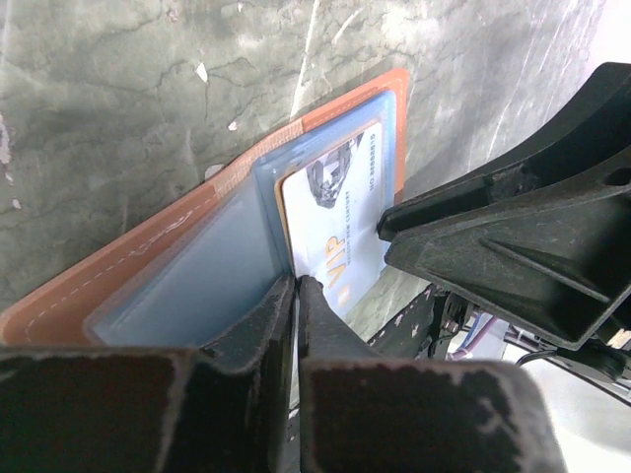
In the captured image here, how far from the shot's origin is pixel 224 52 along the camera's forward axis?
0.105 m

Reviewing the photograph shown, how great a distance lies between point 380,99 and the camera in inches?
6.10

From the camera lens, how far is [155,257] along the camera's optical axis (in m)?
0.108

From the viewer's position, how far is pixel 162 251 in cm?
10.9

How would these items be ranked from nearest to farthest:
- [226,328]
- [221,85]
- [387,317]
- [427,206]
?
1. [221,85]
2. [226,328]
3. [427,206]
4. [387,317]

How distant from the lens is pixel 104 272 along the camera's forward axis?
9.9cm

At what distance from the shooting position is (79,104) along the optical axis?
0.276 ft

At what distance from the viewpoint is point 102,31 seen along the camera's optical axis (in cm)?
8.3

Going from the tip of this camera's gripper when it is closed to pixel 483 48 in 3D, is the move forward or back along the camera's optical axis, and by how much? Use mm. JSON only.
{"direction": "forward", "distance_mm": 77}

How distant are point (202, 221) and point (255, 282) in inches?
1.27

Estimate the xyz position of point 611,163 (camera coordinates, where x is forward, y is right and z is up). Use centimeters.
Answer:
(13.1, 10.2, 2.6)

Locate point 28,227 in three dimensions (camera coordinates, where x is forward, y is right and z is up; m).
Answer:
(0.085, -0.064, 0.003)

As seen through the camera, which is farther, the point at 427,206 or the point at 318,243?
the point at 427,206

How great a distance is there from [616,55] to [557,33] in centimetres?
24.4

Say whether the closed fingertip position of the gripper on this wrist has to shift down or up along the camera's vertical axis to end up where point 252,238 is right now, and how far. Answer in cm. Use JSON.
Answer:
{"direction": "up", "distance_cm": 1.9}

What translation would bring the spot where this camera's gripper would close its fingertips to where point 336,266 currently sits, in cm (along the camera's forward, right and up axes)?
(1.5, 0.8, 0.7)

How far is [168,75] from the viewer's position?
0.315ft

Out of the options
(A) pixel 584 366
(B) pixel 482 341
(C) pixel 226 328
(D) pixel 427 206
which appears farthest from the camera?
(B) pixel 482 341

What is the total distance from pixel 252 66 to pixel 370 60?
5.9 centimetres

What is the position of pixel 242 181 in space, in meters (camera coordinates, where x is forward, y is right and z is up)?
(0.123, -0.023, 0.018)

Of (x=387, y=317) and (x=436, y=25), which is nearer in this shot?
(x=436, y=25)

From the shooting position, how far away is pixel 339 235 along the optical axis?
0.157m

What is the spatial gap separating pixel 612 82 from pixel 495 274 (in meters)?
0.093

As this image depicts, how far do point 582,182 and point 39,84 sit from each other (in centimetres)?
15.8

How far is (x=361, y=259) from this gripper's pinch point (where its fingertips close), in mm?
37

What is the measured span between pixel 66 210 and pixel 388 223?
12.6cm

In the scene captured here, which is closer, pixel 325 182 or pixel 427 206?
pixel 325 182
